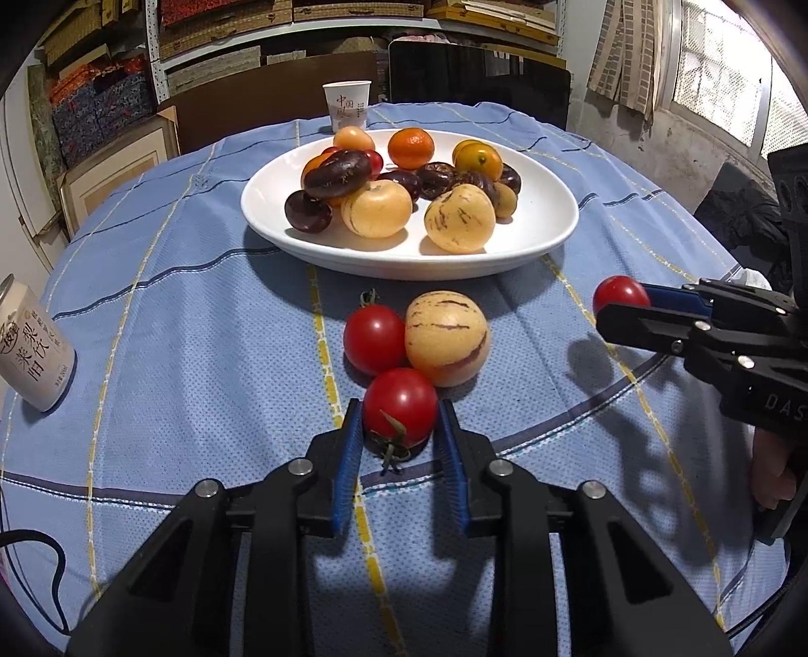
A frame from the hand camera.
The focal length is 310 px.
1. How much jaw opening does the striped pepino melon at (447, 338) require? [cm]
Somewhere near 3.5 cm.
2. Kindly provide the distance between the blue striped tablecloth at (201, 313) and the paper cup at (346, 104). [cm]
Just about 37.7 cm.
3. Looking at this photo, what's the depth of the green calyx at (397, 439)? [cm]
10.5 cm or so.
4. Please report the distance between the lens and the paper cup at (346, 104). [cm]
35.8 cm or so.
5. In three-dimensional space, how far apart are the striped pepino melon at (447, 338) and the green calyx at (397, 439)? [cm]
Just about 4.1 cm.
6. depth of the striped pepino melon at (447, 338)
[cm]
11.4 cm or so.
